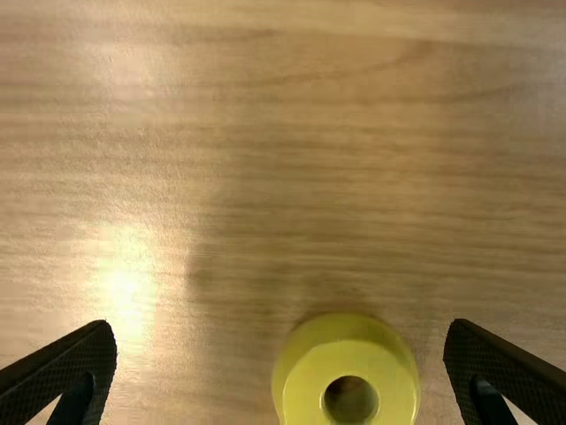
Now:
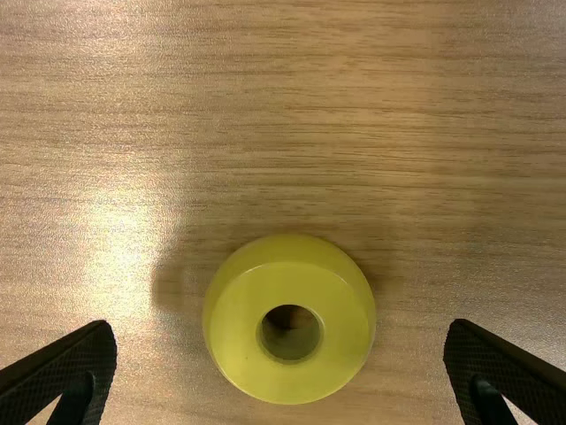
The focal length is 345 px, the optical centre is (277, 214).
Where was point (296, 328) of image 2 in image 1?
[346, 392]
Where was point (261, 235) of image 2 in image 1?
[320, 309]
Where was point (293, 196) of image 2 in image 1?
[349, 279]
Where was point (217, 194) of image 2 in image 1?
[287, 274]
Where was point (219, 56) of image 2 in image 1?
[297, 166]
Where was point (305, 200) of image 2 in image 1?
[359, 283]
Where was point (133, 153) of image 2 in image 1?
[220, 237]
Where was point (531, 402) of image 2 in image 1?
on the gripper
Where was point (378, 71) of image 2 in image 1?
[424, 183]
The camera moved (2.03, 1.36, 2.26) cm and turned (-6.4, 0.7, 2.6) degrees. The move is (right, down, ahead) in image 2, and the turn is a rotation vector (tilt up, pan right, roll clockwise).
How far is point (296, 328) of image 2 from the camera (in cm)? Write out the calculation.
Same point in image 1: (346, 392)
Lens distortion: small
Without the rotation = (346, 392) rotated by (6.4, -0.7, -2.6) degrees = (345, 342)
Shift in x = 345 - 296 = 49 px
Pixels from centre = 345 - 277 = 68 px
Depth = (focal length * move right - pixels from centre * move ahead) / shift = (345 * 2.03 - 68 * 2.26) / 49 = (700.35 - 153.68) / 49 = 546.67 / 49 = 11.2 cm
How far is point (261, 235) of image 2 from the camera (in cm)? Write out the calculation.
Same point in image 1: (320, 309)
Lens distortion: small
Without the rotation = (320, 309) rotated by (6.4, -0.7, -2.6) degrees = (318, 267)
Shift in x = 318 - 261 = 57 px
Pixels from centre = 318 - 277 = 41 px
Depth = (focal length * move right - pixels from centre * move ahead) / shift = (345 * 2.03 - 41 * 2.26) / 57 = (700.35 - 92.66) / 57 = 607.69 / 57 = 10.7 cm
